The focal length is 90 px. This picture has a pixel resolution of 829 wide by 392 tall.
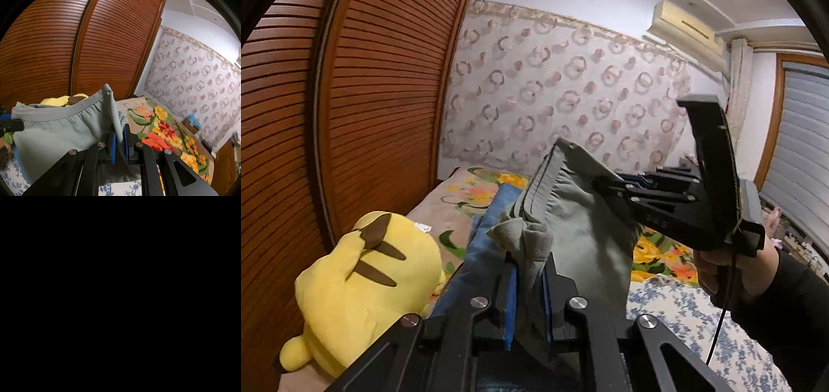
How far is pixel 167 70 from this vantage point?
1.529 meters

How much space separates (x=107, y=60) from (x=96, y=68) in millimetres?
122

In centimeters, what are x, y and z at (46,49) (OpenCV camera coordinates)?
(-47.6, -34.1, 40.7)

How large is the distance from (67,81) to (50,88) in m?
0.148

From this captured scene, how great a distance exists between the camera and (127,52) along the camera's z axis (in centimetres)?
88.5

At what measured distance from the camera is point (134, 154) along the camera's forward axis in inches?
2.78

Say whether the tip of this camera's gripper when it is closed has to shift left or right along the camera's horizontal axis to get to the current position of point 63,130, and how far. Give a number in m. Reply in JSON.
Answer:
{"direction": "left", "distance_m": 0.106}

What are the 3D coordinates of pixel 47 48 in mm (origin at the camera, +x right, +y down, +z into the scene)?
(-469, -351, 408)

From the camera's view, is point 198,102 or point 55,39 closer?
point 55,39

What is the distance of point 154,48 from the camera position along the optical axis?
158.0 cm

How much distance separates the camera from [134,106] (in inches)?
34.24

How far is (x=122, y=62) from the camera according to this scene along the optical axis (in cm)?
93.5

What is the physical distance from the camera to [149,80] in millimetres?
1819

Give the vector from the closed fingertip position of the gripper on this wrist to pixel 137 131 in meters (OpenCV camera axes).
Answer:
(0.122, 0.161, 0.502)

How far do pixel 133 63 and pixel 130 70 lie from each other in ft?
0.318

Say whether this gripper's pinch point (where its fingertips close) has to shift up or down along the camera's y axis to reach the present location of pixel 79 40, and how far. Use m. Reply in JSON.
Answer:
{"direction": "up", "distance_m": 0.467}

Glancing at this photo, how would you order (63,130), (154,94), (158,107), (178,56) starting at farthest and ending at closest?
(154,94) > (178,56) > (158,107) > (63,130)

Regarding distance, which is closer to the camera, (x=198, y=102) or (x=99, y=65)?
(x=99, y=65)

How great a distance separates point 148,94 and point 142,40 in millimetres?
1154

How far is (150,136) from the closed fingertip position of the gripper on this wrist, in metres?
0.581

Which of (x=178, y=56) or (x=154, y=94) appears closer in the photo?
(x=178, y=56)

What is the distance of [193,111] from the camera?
1277mm

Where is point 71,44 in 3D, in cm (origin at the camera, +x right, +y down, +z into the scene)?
(-33.4, -40.7, 51.5)

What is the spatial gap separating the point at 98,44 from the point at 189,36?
1.656m

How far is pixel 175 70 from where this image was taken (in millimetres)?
1414

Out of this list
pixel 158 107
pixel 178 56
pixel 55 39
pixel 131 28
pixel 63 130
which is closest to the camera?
pixel 63 130

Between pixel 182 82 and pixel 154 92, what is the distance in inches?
23.33
